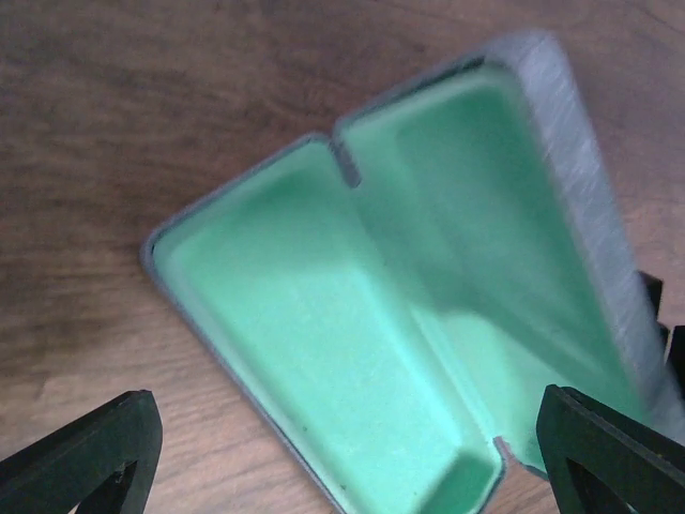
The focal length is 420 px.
How far does the camera sit from the point at (246,330) (millimeters)?
132
Distance of the point at (180,409) from the lens (millimeters)?
127
Note to self: check how much farther the point at (161,392) is from the camera than the point at (126,489). (in millimeters)
42
Using depth, how far is the point at (112,343) from the point at (246,330) (millimeters)?
37
Need depth of the point at (112,343) from the camera. (in millimeters)
116
How far is it from the point at (350,66) over to the point at (270,233) (millimeters)?
69
Any idea how far the point at (161,392) is from the point at (180,409) (millimeters)?
8
Let me know the depth of the point at (350,66). (in millimeters)
151
